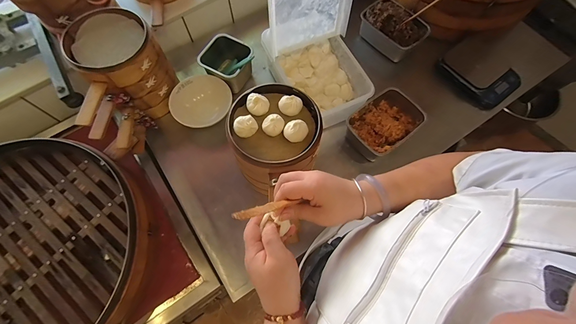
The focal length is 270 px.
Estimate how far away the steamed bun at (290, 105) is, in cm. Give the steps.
Endpoints: (278, 105), (303, 105)
Actual span: about 4.9 cm
Span in the image = 303 - 278 = 25 px
Depth = focal length * actual span / span in the image = 270 * 4.9 / 25 = 52.9 cm
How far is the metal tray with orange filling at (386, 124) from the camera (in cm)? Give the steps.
Endpoints: (354, 148), (413, 101)
Actual span: about 19.3 cm
Span in the image = sqrt((413 - 354)^2 + (148 - 101)^2) = 75 px
Depth = focal length * actual span / span in the image = 270 * 19.3 / 75 = 69.5 cm
